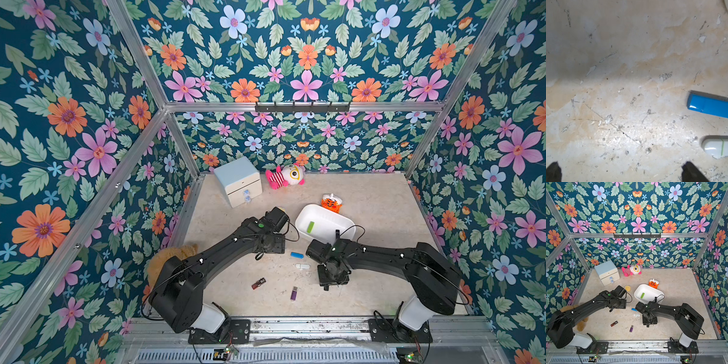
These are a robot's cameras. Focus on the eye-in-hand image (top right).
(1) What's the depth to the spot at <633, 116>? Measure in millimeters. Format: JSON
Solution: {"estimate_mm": 186}
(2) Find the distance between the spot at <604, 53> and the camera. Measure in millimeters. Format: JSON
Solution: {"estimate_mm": 168}
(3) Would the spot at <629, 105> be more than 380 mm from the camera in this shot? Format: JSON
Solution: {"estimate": false}
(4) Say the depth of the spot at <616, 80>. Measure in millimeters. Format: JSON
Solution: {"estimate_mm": 176}
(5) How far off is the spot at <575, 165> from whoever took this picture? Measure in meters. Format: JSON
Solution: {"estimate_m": 0.193}
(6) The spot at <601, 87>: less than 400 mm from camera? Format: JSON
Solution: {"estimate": true}
